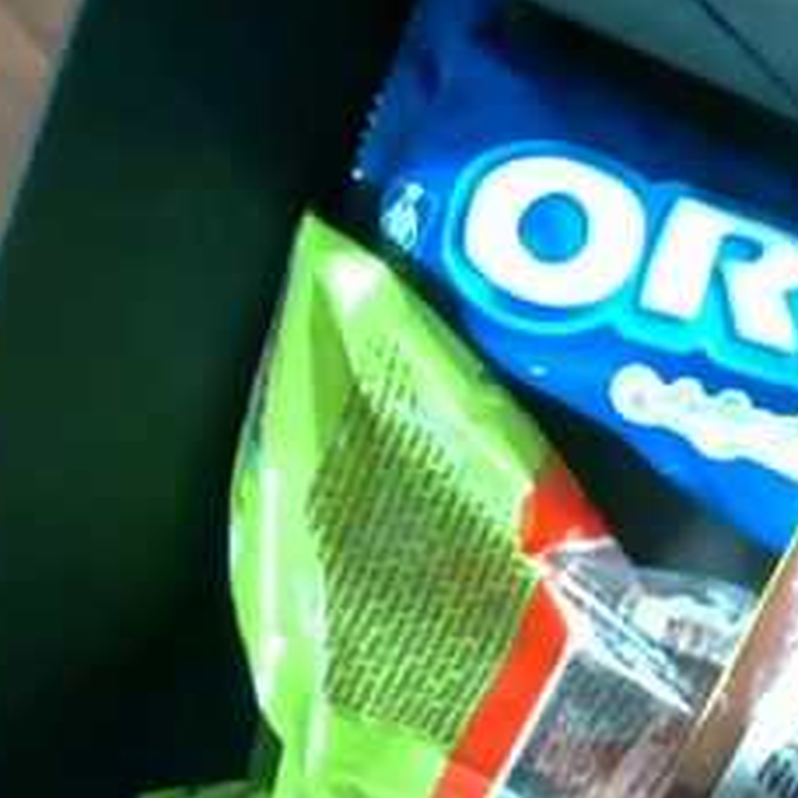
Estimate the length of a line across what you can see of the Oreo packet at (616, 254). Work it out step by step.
Real size ≈ 4.1 cm
Edge pixels: (529, 384), (699, 131)
Apparent size = sqrt((699 - 529)^2 + (384 - 131)^2) = 305 px
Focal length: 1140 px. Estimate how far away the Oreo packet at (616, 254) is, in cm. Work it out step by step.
Distance = focal length * real size / apparent size = 1140 * 4.1 / 305 = 15.3 cm
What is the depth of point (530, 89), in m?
0.165
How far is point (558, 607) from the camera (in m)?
0.162
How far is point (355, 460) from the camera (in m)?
0.174
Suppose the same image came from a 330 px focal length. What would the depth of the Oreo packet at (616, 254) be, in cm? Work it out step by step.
Distance = focal length * real size / apparent size = 330 * 4.1 / 305 = 4.4 cm
